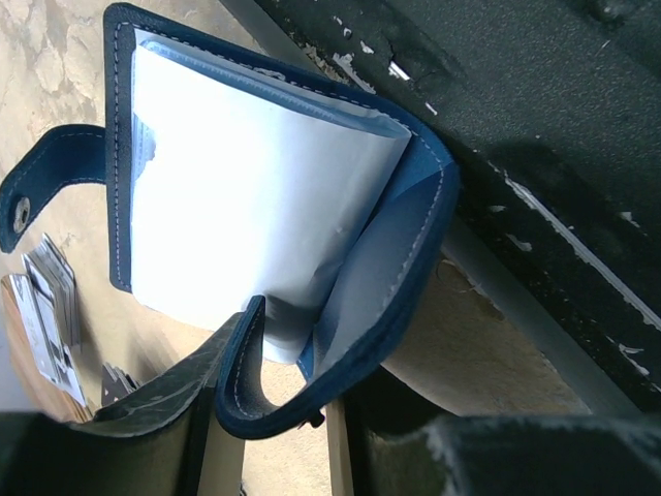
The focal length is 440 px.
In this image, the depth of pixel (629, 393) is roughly 9.5 cm.
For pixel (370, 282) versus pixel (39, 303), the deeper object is pixel (39, 303).
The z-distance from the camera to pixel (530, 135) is 9.2 cm.
